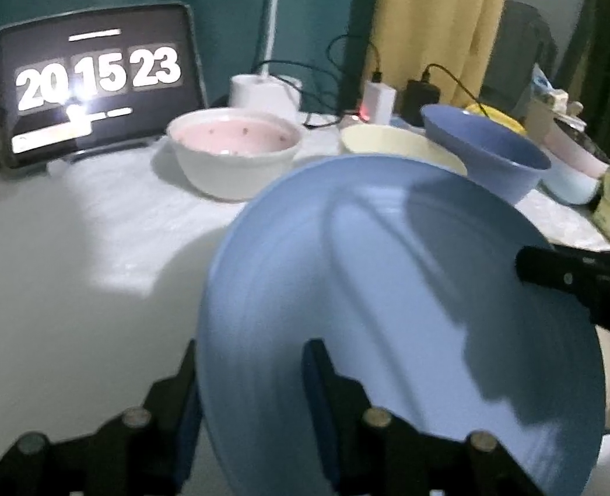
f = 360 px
What's the range from the camera to point (x=395, y=13)?
41.6 centimetres.
How far is point (x=280, y=209) from me, looking through this camera?
15.0 centimetres.
How far away from the viewer does point (x=433, y=143) sit?
33.6 centimetres.
what is distance of point (x=223, y=421) to the camera
8.9 centimetres.
Which one is less deep in the scene, point (x=525, y=164) or point (x=303, y=437)?
Point (x=303, y=437).
